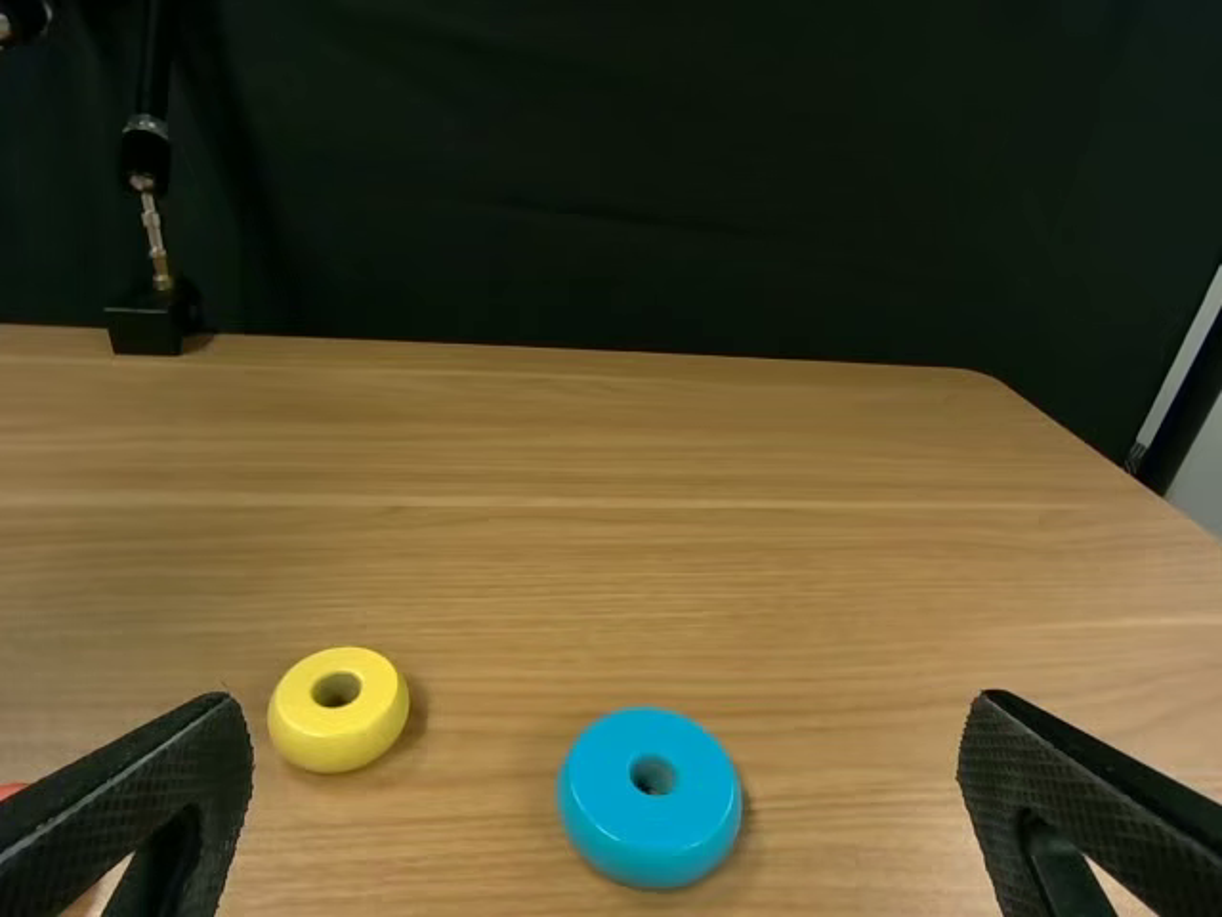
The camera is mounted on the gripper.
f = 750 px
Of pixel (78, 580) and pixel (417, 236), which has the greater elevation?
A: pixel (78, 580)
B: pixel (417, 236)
B
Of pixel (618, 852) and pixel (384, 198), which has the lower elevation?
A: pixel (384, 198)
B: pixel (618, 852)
B
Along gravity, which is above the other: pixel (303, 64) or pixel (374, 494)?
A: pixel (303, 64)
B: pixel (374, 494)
A
